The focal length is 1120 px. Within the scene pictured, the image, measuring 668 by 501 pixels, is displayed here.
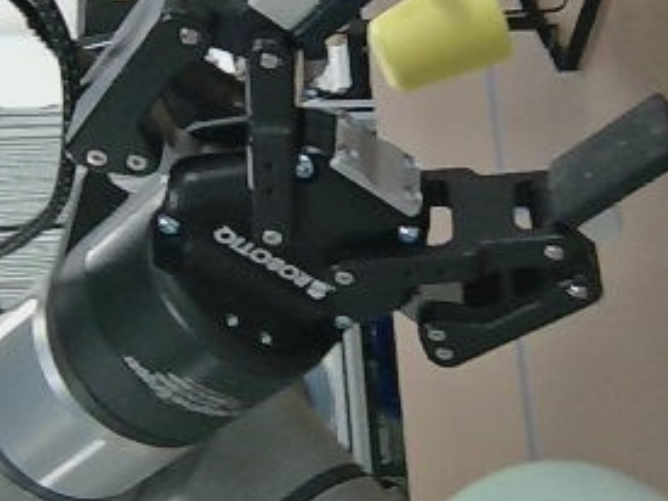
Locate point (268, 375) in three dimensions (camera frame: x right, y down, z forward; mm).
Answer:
(-19, 36, 322)

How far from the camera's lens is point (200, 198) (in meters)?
0.30

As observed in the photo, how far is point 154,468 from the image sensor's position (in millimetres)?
370

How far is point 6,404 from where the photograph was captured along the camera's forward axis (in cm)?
35.2

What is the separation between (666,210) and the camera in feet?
2.42

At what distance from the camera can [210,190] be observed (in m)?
0.30

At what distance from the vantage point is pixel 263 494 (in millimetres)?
482

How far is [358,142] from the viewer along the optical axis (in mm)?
307

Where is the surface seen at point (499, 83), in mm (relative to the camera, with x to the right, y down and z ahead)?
(149, -150, 1008)

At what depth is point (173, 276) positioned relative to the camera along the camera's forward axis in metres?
0.31

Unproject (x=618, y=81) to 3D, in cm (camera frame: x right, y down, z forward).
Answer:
(20.0, -11.9, 79.1)

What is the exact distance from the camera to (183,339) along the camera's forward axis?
1.028 ft
